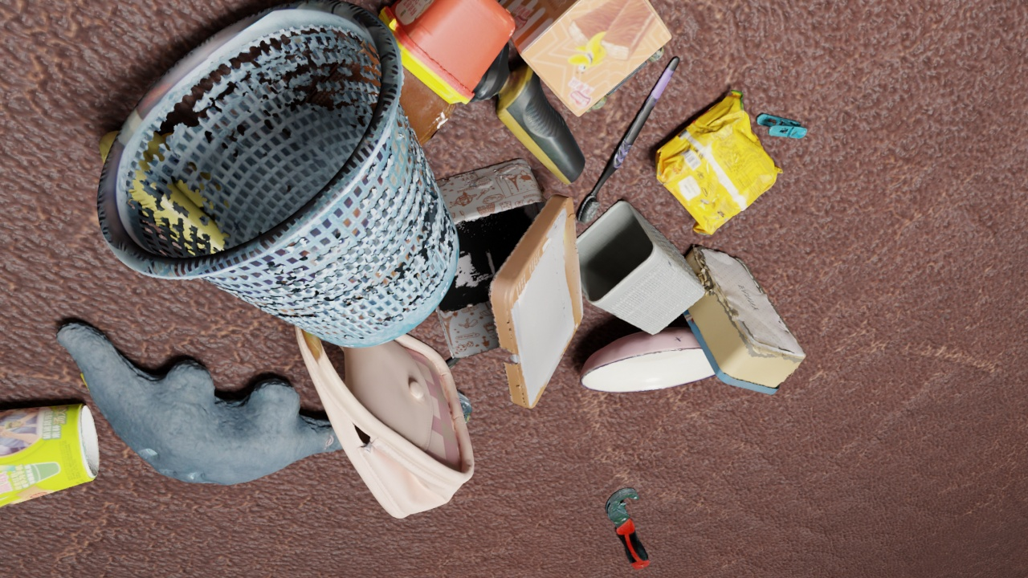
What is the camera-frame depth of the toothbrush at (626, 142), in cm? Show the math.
Edge pixels: (671, 60), (580, 222)
Physical size parallel to the image plane: about 18.1 cm
Size in the image = sqrt((671 - 580)^2 + (222 - 60)^2) = 186 px
Focal length: about 740 px
Depth = focal length * physical size / size in the image = 740 * 18.1 / 186 = 72.0 cm
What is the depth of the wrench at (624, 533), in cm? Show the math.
Edge pixels: (623, 488), (636, 569)
Physical size parallel to the image plane: about 14.0 cm
Size in the image = sqrt((636 - 623)^2 + (569 - 488)^2) = 82 px
Depth = focal length * physical size / size in the image = 740 * 14.0 / 82 = 126.3 cm
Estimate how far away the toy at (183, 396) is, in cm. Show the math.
Edge pixels: (80, 371), (340, 445)
Physical size parallel to the image plane: about 29.1 cm
Size in the image = sqrt((340 - 80)^2 + (445 - 371)^2) = 270 px
Depth = focal length * physical size / size in the image = 740 * 29.1 / 270 = 79.8 cm
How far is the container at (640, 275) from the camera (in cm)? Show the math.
Edge pixels: (587, 228), (677, 318)
Physical size parallel to the image plane: about 13.5 cm
Size in the image = sqrt((677 - 587)^2 + (318 - 228)^2) = 127 px
Depth = focal length * physical size / size in the image = 740 * 13.5 / 127 = 78.7 cm
